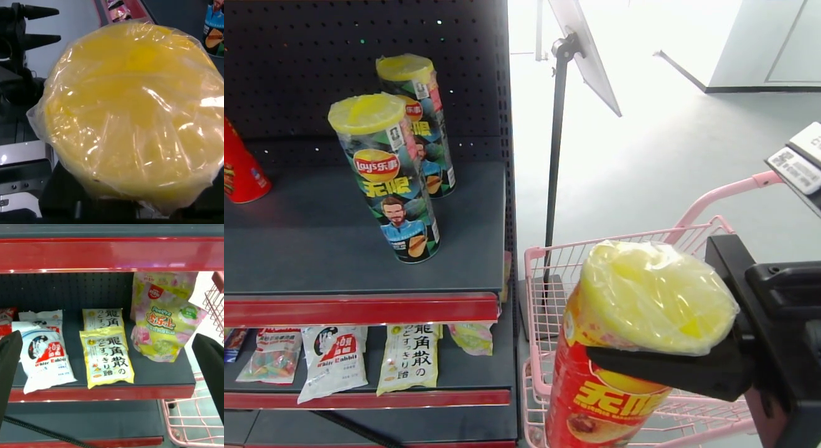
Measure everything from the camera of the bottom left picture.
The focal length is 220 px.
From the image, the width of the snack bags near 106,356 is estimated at 0.121 m.
